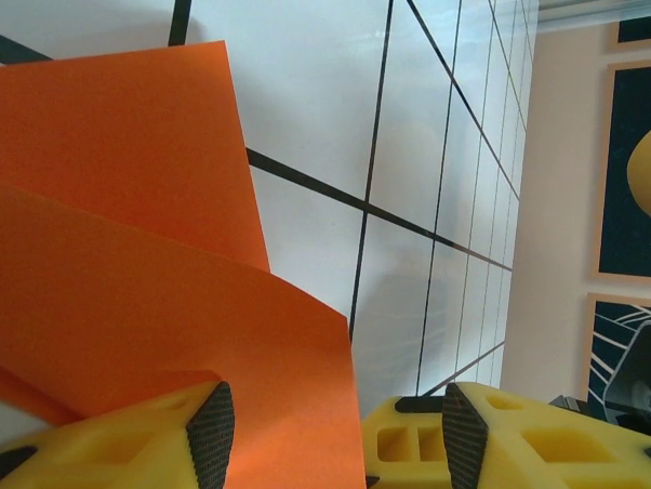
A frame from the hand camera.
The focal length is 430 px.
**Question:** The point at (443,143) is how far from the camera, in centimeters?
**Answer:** about 26.2 cm

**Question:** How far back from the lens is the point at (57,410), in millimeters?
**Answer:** about 73 mm

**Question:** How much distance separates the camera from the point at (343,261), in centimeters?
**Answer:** about 16.1 cm

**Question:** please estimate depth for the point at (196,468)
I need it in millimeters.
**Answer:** about 75 mm

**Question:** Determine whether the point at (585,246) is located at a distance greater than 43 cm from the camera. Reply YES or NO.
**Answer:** YES

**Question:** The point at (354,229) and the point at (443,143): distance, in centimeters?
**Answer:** about 12.7 cm

